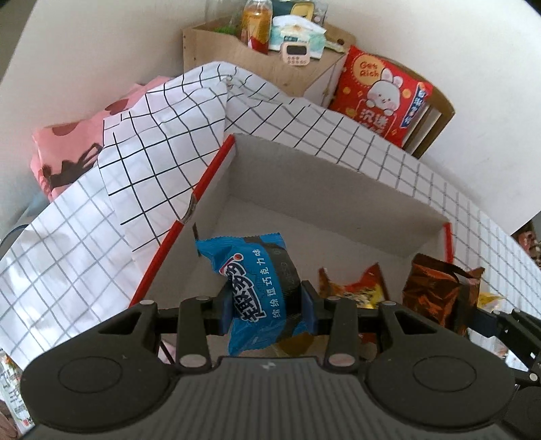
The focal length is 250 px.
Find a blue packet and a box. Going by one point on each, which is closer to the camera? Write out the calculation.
Blue packet: pixel (258, 266), depth ≈ 12.9 cm
Box: pixel (337, 219), depth ≈ 31.2 cm
Comparison: 12.9 < 31.2
Closer: blue packet
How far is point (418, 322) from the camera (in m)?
0.073
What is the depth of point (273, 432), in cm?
3.8
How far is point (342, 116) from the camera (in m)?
0.475
